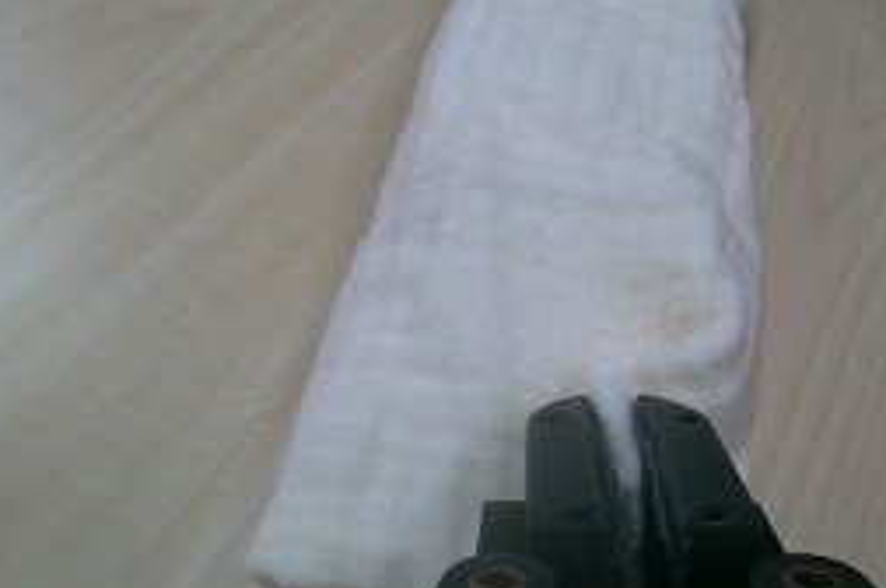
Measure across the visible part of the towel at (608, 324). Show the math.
Actual size: about 7.0 cm
Endpoints: (366, 242), (751, 373)
Apparent size = sqrt((751 - 366)^2 + (373 - 242)^2) = 407 px
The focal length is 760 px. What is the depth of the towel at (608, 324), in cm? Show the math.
Depth = focal length * actual size / apparent size = 760 * 7.0 / 407 = 13.1 cm
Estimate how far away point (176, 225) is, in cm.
15.2
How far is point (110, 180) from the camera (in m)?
0.157
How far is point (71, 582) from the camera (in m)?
0.111
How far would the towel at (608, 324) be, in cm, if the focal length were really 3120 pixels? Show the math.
Depth = focal length * actual size / apparent size = 3120 * 7.0 / 407 = 53.7 cm
